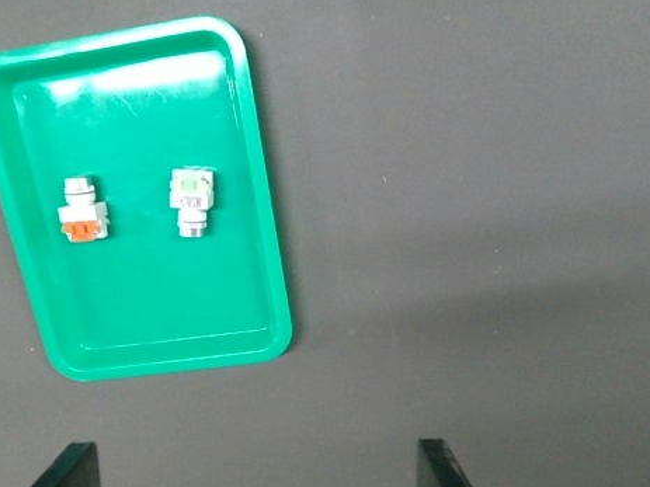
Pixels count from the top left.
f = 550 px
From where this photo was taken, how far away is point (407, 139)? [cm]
52.5 cm.
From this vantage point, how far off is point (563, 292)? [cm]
55.7 cm.
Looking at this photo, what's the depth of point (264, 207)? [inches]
20.3 in.
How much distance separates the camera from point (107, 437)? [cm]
61.0 cm.
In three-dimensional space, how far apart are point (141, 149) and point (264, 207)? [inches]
5.5 in.
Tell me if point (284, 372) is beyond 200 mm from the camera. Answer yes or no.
Yes.
